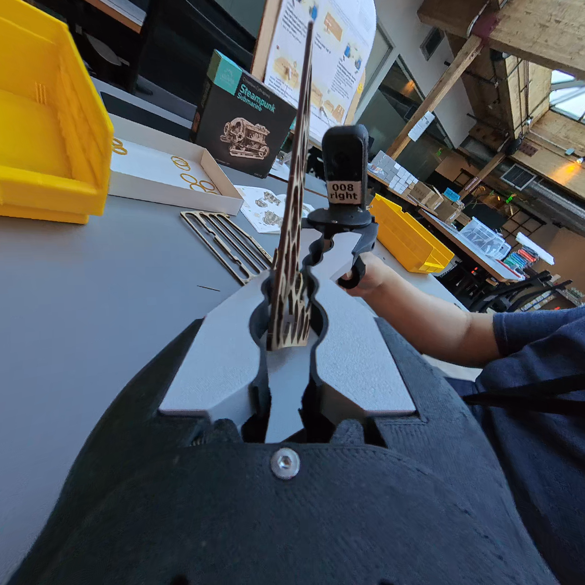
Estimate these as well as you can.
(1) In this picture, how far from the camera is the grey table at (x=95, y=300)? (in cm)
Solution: Approx. 20.1 centimeters.
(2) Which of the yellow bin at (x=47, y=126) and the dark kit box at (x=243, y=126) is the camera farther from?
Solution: The dark kit box.
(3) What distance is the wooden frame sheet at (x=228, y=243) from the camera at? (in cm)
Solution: Approx. 35.6 centimeters.
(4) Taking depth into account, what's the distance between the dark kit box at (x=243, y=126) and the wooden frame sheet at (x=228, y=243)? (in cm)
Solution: Approx. 31.6 centimeters.
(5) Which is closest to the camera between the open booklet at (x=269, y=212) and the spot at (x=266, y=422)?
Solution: The spot at (x=266, y=422).
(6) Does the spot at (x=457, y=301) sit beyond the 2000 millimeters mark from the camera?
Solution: No.
